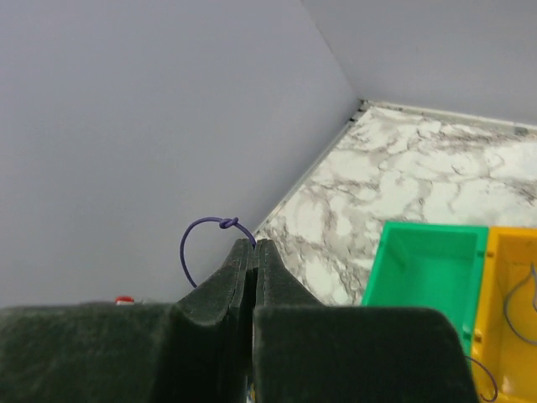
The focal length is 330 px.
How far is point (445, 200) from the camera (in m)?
0.494
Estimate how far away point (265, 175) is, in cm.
73.5
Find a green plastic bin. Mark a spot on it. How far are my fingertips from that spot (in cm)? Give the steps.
Where the fingertips would meet: at (257, 247), depth ≈ 14.9 cm
Green plastic bin: at (428, 264), depth ≈ 45.0 cm
Forward = object depth − fingertip depth = 45.0 − 14.9 = 30.1 cm
Right of the fingertips ≈ 22.3 cm
Down from the fingertips ≈ 6.5 cm
Total distance = √(forward² + right² + down²) = √(30.1² + 22.3² + 6.5²) = 38.0 cm
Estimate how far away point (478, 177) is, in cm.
48.1
